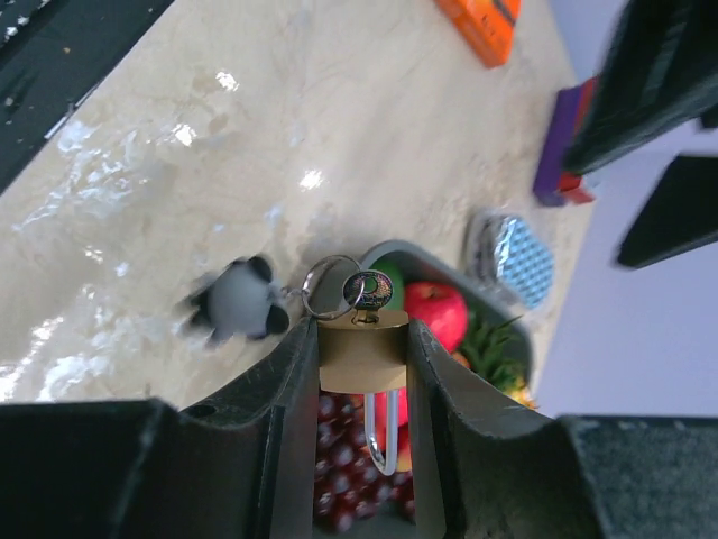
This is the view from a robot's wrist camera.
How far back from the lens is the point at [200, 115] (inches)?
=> Maybe 12.0 inches.
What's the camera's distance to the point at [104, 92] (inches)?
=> 10.3 inches from the camera.
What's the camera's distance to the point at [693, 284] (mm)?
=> About 670 millimeters from the camera.
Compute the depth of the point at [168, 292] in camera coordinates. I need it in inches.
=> The depth is 11.8 inches.
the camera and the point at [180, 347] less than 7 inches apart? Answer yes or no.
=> no
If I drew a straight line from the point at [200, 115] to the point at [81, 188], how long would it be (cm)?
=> About 9.2 centimeters.
